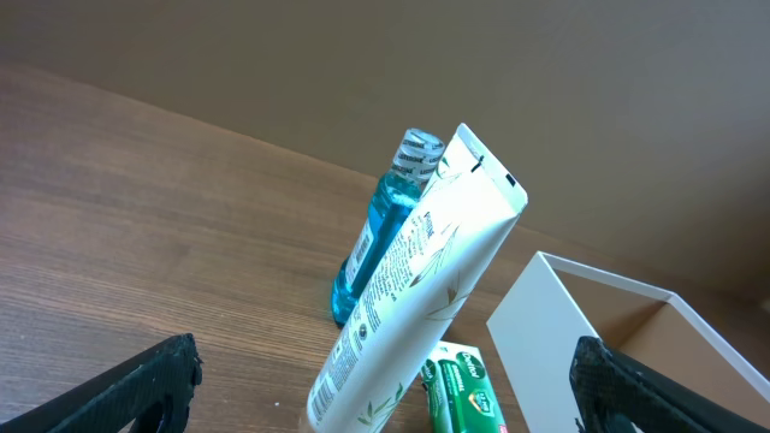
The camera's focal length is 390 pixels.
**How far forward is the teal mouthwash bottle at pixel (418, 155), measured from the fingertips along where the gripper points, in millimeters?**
205

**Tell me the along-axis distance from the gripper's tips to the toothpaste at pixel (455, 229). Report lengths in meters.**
0.062

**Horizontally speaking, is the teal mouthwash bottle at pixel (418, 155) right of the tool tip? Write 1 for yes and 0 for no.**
1

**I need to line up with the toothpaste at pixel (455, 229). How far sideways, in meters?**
right 0.027

